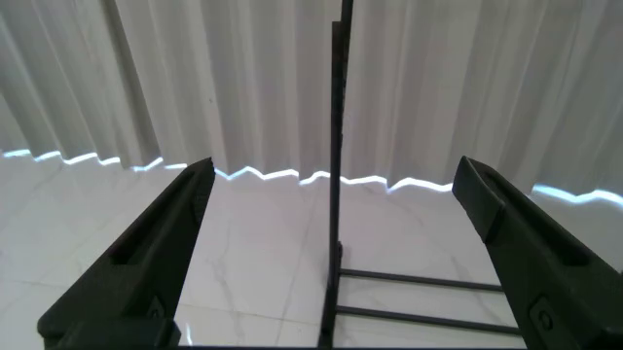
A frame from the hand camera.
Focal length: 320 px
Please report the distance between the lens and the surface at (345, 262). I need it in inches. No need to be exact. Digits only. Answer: 42
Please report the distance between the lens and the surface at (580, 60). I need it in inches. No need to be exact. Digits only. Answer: 42
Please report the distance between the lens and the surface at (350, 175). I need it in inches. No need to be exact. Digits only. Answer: 57
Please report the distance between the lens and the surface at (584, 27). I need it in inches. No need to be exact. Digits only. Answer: 41
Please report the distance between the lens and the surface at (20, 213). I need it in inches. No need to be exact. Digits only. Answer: 50
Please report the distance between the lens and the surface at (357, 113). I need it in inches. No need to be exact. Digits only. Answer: 51
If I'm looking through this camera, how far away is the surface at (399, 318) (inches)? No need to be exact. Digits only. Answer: 34
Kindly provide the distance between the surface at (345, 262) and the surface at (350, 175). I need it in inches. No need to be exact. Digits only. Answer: 19
